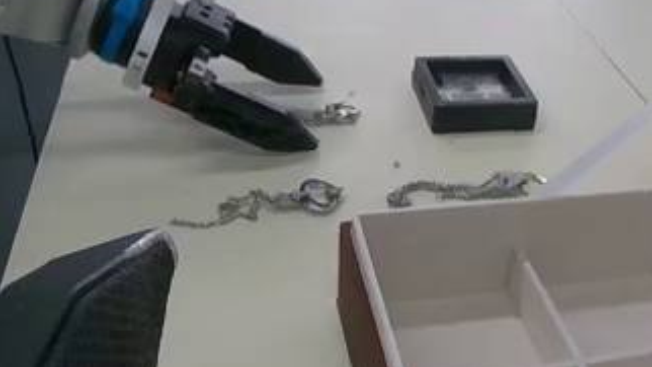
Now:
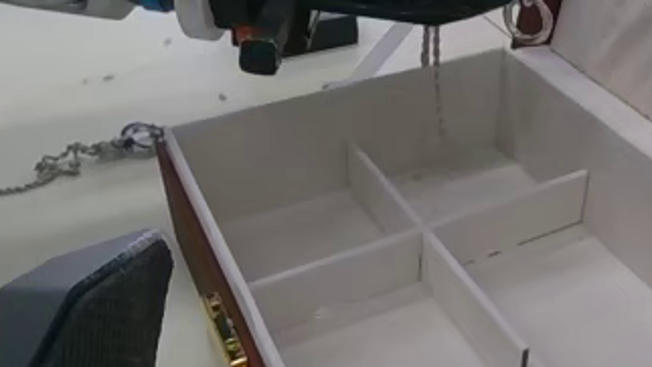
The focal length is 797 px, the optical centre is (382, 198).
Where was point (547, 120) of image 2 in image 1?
out of view
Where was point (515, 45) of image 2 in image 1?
out of view
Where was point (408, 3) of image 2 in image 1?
moved
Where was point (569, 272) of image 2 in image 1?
out of view
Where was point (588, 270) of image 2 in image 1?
out of view
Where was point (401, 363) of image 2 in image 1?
out of view
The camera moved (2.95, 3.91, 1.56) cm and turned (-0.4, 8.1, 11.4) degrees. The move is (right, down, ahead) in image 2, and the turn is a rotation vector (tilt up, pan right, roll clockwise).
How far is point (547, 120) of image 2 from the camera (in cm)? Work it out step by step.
In image 1: out of view, so can't triangulate
Depth: about 35.4 cm
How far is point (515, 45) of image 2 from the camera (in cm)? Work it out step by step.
In image 1: out of view, so can't triangulate
Depth: about 37.7 cm
